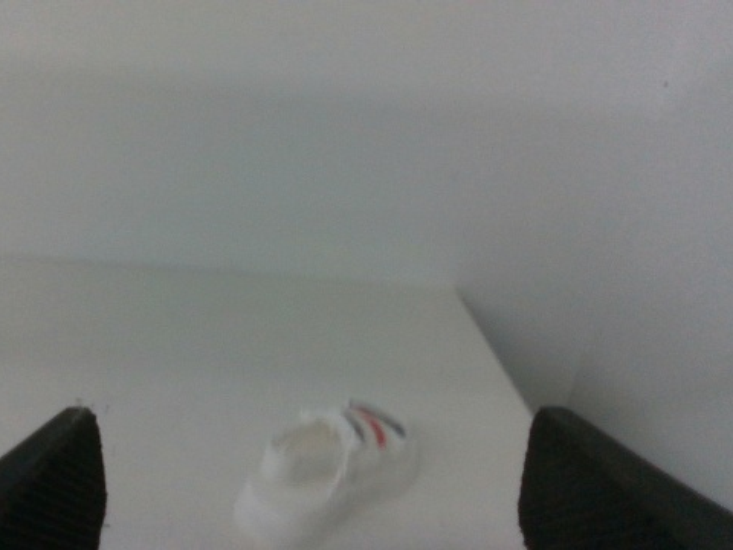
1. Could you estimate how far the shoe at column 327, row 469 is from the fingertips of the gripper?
Something like 286 millimeters.
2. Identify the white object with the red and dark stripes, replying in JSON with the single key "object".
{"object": "shoe"}
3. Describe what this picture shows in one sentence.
A blurry view from between two dark gripper fingers shows a single white shoe with dark and red stripes resting on a plain white surface, with pale walls behind and to the right.
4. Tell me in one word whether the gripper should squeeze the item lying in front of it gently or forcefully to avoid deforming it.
Gently
